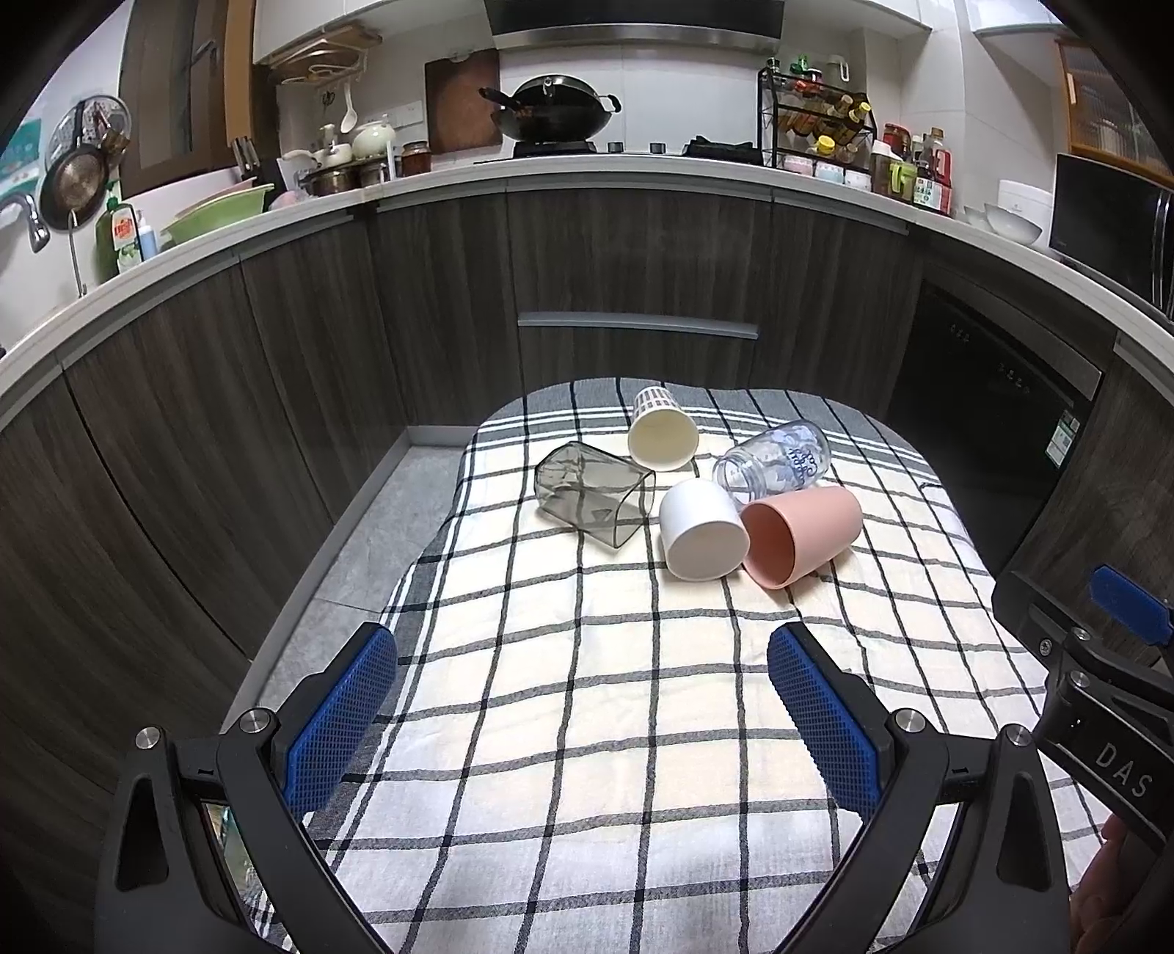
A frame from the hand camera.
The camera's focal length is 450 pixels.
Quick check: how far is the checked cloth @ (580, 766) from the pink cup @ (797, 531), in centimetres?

22.7

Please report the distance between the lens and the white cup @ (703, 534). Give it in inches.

13.1

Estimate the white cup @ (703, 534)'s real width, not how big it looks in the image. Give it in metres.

0.064

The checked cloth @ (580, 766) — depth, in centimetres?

25.0

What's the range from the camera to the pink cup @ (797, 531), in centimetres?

31.4

